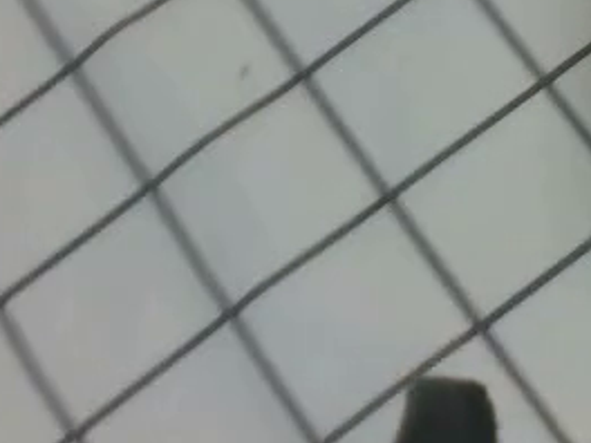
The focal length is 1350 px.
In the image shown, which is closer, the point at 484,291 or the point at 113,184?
the point at 484,291

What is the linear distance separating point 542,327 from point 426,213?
4.0 cm

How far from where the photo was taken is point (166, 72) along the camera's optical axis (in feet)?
1.17

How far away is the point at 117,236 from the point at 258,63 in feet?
0.19

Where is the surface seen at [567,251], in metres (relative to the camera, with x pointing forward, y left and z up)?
(0.326, -0.066, -0.007)

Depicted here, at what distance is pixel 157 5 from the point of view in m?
0.36

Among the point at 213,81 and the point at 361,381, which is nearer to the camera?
the point at 361,381

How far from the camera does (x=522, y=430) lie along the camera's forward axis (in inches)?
12.54

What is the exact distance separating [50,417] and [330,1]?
0.13m

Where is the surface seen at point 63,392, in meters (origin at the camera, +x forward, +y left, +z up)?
(0.344, 0.058, -0.043)

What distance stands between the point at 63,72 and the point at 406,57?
0.09m

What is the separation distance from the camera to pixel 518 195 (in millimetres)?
331

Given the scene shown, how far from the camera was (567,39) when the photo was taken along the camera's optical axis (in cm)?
33.6

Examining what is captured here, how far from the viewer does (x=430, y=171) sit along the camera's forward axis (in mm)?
336

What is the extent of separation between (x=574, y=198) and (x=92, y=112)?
0.13 meters

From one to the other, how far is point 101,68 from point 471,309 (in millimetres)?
117

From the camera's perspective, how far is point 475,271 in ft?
1.08

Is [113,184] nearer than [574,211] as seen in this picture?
No

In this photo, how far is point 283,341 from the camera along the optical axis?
33.5 cm

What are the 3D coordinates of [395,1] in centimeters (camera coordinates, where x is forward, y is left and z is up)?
(34.7, -2.6, 5.7)

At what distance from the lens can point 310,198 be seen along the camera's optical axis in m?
0.34
